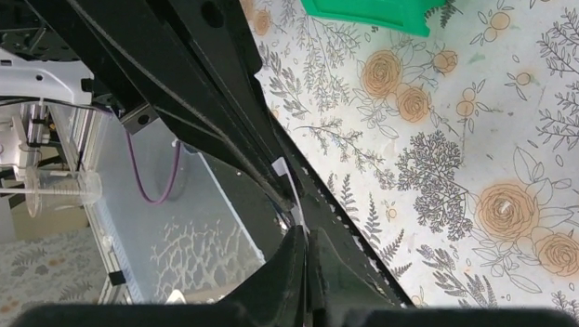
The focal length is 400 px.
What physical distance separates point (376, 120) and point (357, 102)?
27 mm

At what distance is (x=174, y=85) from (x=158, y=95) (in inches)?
1.24

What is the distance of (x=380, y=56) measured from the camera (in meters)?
0.336

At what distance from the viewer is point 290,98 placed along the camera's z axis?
1.375ft

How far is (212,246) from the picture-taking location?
0.537m

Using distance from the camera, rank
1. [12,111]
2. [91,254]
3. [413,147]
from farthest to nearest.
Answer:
[91,254]
[12,111]
[413,147]

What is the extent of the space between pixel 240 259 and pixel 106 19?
0.383 meters

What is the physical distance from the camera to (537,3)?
0.247 m

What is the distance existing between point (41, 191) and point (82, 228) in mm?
1816

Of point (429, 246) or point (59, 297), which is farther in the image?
point (59, 297)

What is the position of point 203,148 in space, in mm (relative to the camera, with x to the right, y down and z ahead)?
(-42, -7, 202)

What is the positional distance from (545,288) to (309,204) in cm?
21.6

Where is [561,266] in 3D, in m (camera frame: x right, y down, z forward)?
(0.171, 0.064, 0.239)

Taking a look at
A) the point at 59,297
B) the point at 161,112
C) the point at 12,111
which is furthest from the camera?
the point at 59,297

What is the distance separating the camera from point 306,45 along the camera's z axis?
0.400 m

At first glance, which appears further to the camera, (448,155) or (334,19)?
(334,19)

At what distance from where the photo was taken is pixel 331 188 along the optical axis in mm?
380

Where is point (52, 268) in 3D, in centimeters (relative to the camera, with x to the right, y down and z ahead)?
(-123.6, 55.2, 212.6)

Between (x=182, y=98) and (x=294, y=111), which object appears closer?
(x=182, y=98)

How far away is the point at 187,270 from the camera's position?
59.4 cm

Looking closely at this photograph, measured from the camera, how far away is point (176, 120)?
20.2 cm

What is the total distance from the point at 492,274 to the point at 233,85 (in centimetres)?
22.6

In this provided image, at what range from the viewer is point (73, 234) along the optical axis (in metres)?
2.361
